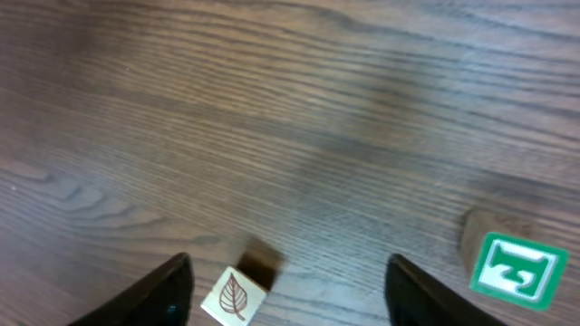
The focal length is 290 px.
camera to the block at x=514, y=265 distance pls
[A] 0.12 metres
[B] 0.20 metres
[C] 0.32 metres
[A]
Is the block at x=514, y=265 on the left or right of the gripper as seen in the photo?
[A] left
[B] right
[B]
